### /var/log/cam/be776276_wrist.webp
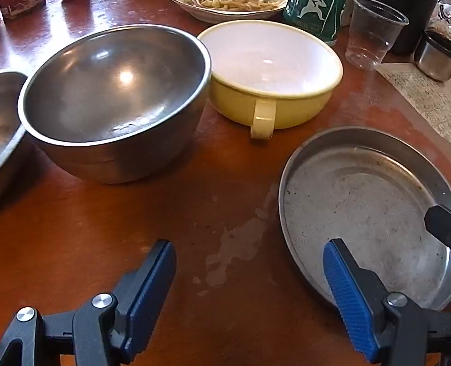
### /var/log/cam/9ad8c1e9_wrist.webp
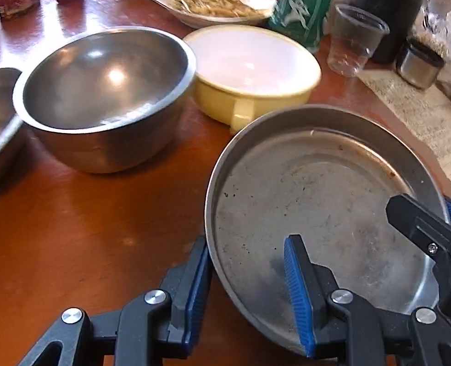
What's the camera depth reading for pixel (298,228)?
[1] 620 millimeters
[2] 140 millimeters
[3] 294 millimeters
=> [2]
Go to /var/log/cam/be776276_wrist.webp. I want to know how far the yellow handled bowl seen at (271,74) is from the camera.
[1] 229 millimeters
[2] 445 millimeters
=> [1]
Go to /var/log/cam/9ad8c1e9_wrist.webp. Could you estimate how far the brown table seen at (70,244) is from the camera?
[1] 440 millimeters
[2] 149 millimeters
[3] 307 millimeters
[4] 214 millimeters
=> [2]
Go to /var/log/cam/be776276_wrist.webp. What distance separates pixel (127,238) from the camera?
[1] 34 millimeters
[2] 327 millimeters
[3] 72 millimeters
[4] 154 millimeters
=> [4]
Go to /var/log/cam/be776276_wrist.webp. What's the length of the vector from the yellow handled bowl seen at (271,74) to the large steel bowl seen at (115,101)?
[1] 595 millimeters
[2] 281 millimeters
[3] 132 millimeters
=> [3]
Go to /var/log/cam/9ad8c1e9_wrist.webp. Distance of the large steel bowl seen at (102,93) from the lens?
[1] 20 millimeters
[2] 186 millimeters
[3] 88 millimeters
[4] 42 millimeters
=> [2]
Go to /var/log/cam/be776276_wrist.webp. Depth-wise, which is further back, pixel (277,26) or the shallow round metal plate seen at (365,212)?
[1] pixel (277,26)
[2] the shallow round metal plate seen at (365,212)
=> [1]
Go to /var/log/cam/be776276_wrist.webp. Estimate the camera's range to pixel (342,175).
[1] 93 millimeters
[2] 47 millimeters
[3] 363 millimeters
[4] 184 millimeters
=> [4]
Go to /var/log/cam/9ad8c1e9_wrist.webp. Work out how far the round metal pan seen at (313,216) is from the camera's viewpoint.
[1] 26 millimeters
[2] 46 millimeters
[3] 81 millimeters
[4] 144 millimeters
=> [4]
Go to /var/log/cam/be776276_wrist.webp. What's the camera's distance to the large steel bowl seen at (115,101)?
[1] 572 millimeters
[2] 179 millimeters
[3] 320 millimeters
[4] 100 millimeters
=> [2]
